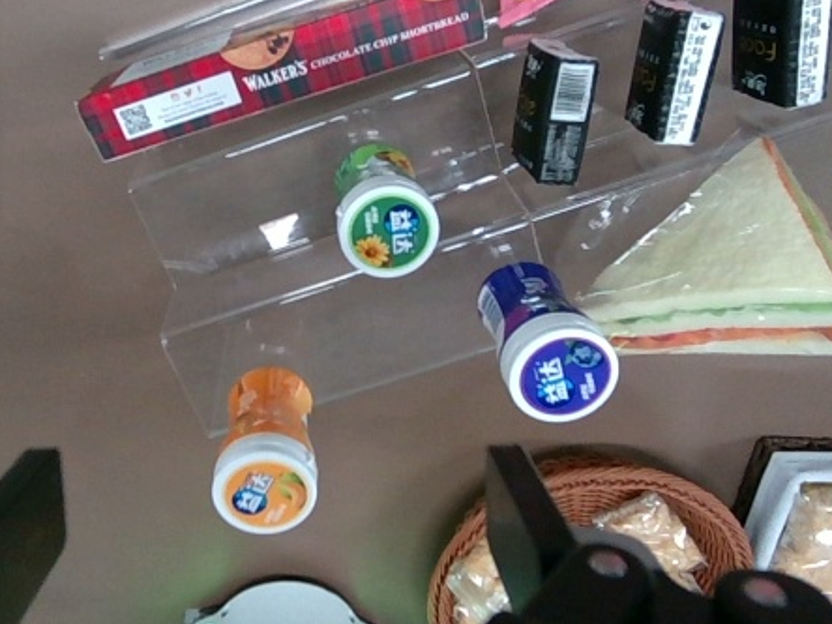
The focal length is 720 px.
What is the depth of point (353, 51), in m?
0.415
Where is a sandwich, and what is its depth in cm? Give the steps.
Location: (741, 274)
Opposite edges: (655, 351), (830, 235)
Size in the image = √((830 − 655)² + (351 − 235)²) = 210 px
Real size ≈ 10.4 cm
Depth = focal length × real size ÷ size in the image = 720 × 10.4 ÷ 210 = 35.7 cm
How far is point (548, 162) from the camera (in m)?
0.408
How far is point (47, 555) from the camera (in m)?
0.131
